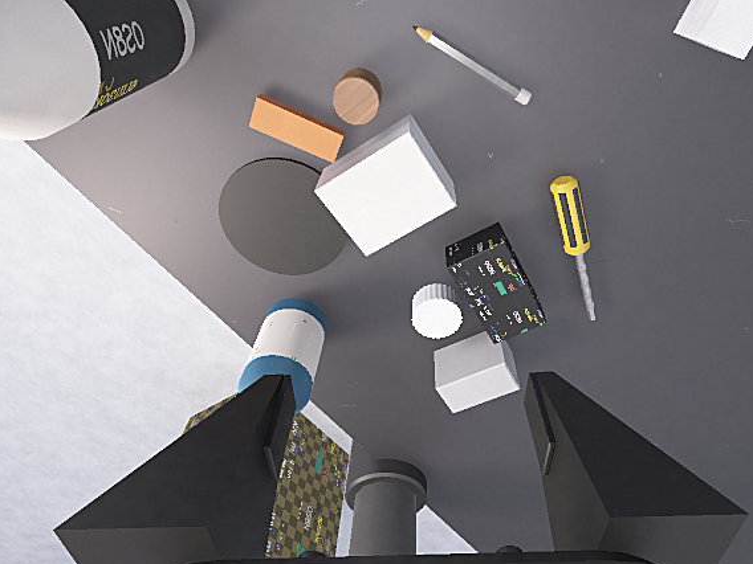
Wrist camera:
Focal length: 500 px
How far is it, along the gripper's heading, from the fingertips to the bottle at (60, 39)? 4.3 inches
Along the gripper's axis, how far is the box at (495, 283) ahead of the jaws? 8.1 inches
How big is the sideways gap from the hand to the spot at pixel (338, 280), and which way? 2.4 inches left
From the fingertips, how far forward (along the gripper axis) is the coaster at (280, 217)? 9.3 inches
Determine if the cylinder at (357, 97) is positioned left of the end effector. Yes
Looking at the image, does the pencil at (473, 65) sit to the right of the end effector? Yes
Give the depth of the cylinder at (357, 97) relative to the camera. 11.8 inches
